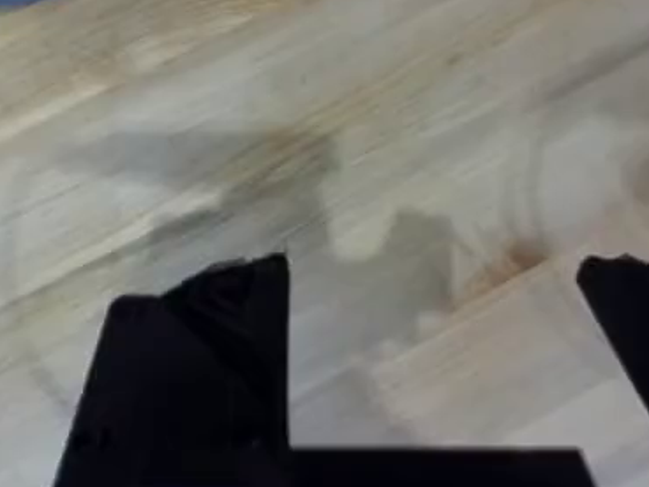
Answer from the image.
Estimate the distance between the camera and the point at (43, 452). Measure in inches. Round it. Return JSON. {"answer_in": 15}
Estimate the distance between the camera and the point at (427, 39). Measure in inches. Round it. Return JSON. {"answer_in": 17}
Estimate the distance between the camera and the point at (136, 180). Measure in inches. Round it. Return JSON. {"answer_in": 16}
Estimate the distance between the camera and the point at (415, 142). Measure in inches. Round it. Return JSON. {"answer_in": 17}
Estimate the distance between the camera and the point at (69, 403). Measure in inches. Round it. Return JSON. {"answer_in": 16}
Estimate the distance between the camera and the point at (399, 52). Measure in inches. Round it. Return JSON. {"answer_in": 17}
